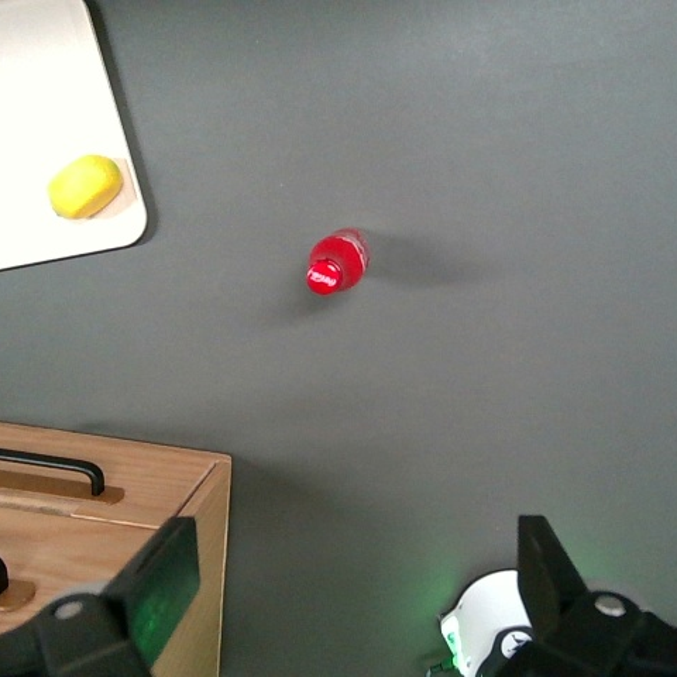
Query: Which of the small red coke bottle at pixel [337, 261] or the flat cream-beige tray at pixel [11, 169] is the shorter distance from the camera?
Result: The small red coke bottle
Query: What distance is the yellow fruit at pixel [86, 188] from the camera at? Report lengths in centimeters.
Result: Approximately 55 centimeters
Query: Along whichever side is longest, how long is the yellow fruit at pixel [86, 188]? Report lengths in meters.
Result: Approximately 0.08 meters
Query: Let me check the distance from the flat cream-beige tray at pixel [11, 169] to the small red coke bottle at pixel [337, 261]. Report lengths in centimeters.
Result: Approximately 40 centimeters
